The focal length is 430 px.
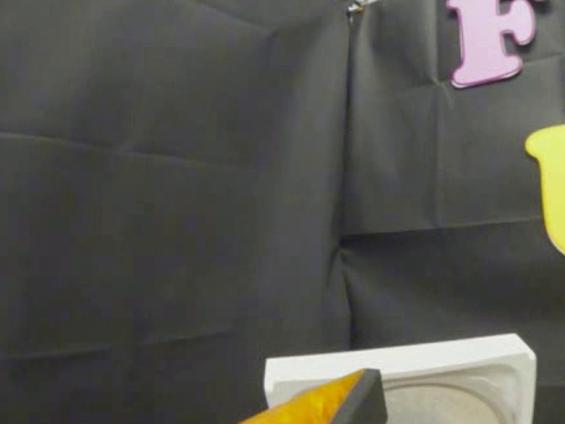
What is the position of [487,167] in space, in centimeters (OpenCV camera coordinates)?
(45.2, -11.3, 83.9)

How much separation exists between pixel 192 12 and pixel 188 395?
96.4cm

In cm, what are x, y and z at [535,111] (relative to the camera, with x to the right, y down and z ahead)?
(54.2, -25.7, 76.3)

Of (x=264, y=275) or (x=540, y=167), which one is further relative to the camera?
(x=264, y=275)

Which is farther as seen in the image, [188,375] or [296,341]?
[296,341]

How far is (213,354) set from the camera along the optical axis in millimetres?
879

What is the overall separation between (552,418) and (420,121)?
885 mm

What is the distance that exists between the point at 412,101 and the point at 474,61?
208 millimetres

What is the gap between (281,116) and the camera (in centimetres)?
109.9

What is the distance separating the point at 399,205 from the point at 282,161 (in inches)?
13.06

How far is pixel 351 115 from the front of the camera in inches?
47.99

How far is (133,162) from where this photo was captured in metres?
0.831

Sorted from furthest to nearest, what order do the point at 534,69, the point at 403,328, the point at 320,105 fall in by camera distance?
the point at 320,105
the point at 403,328
the point at 534,69

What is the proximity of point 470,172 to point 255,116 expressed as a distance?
0.557 metres

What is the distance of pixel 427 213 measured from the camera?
94.7 cm

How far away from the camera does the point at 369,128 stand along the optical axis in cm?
115.0

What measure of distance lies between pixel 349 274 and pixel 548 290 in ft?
1.783

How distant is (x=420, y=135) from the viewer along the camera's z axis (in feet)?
3.304

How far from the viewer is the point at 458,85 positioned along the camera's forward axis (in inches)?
37.22

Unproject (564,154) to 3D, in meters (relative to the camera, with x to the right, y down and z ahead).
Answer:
(0.560, -0.133, 0.690)

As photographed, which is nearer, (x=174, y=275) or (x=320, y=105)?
(x=174, y=275)

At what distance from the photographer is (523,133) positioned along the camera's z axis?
2.553 feet

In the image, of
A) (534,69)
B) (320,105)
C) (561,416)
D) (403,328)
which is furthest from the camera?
(320,105)
